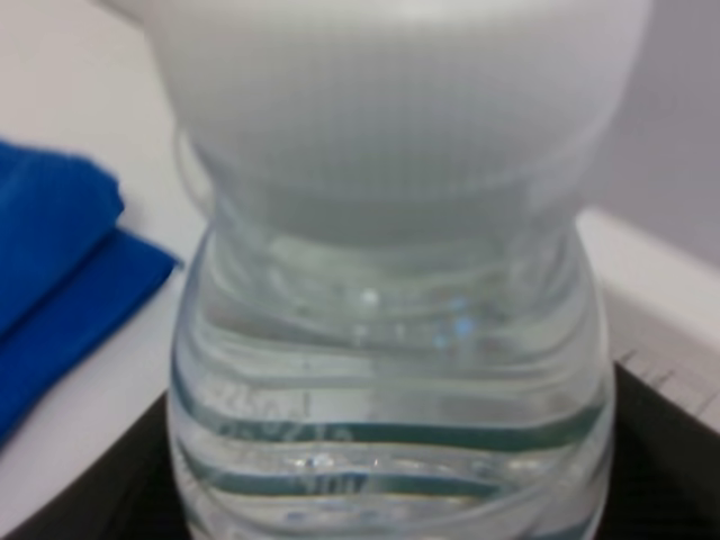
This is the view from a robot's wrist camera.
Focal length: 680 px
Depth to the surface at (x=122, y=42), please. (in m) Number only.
0.366
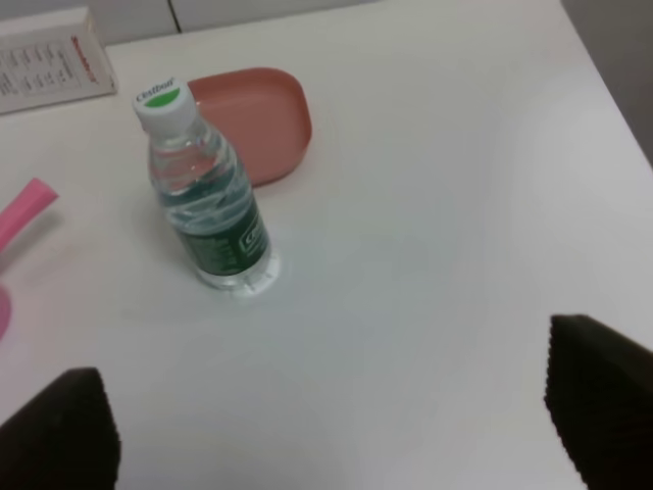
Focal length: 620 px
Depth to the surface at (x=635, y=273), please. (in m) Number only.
0.403
